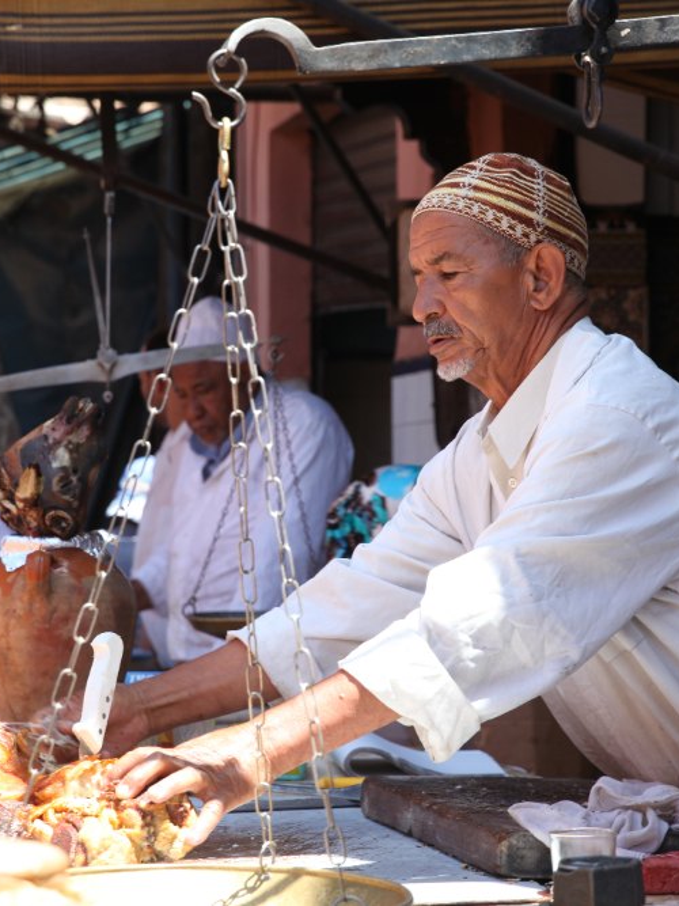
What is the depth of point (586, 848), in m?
1.958
